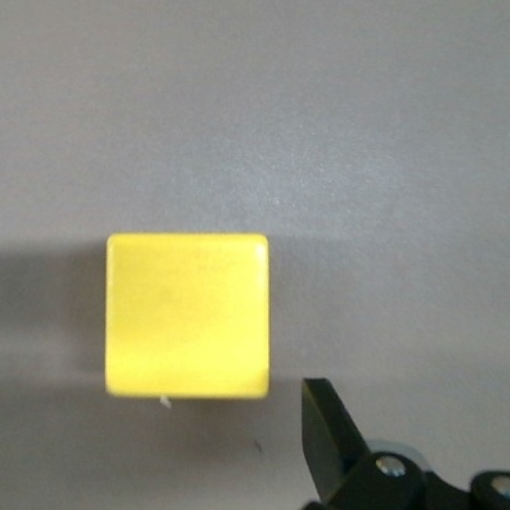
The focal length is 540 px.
> If I want the fingers aimed exactly at the yellow block, how do I shift them without going forward? (Unit: meters) Answer in JSON. Use signs: + is right and up.
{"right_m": 0.013, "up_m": 0.028}
